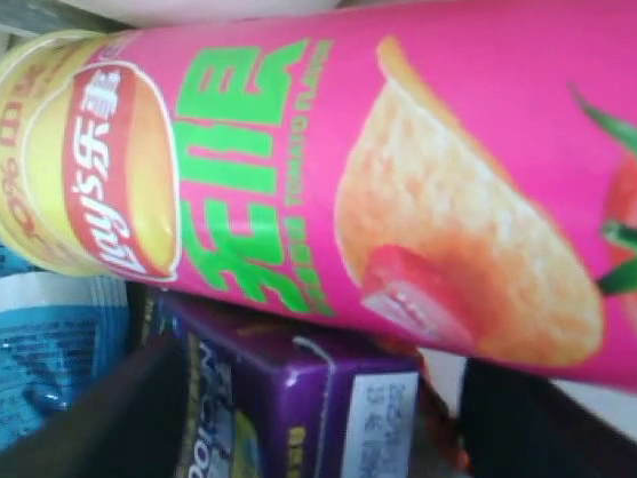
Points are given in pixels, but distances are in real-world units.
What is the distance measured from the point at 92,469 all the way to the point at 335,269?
0.143 feet

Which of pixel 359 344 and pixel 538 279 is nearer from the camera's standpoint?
pixel 538 279

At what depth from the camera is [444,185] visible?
0.08 meters

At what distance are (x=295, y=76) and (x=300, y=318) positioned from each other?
4.7 cm

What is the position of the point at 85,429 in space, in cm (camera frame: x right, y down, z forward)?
(-3.2, 2.6, 8.0)

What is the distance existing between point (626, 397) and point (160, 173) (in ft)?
0.35

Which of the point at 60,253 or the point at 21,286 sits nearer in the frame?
the point at 60,253

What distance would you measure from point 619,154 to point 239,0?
0.10 metres

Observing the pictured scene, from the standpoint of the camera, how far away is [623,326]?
70mm

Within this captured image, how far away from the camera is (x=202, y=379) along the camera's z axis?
0.12 m

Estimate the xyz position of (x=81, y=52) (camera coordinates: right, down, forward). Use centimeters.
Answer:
(-5.4, -4.3, 13.0)

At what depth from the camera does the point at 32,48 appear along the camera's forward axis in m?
0.14

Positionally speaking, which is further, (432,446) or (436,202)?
(432,446)

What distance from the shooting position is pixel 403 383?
100mm

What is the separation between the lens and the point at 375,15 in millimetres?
87

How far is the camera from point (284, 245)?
3.76 inches

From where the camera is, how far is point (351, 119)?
0.08 m

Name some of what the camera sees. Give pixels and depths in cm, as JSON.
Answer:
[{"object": "dark purple carton", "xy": [295, 430], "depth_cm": 9.3}]
